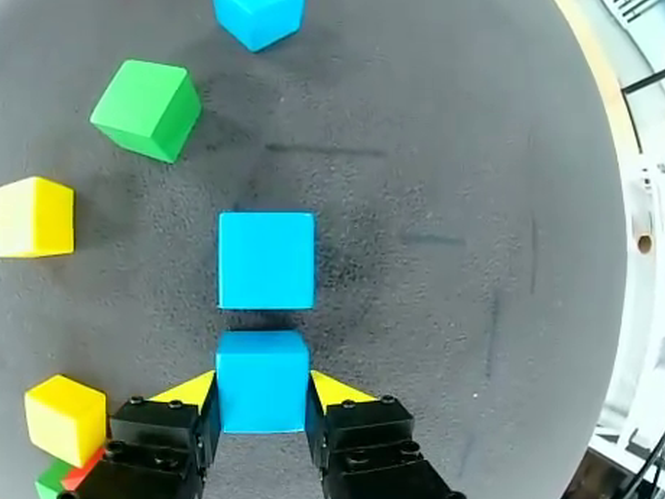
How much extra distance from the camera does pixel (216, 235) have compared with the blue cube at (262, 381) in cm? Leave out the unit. 2.9
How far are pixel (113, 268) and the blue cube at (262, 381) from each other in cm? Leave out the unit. 8.1
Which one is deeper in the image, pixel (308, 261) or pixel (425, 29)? pixel (425, 29)
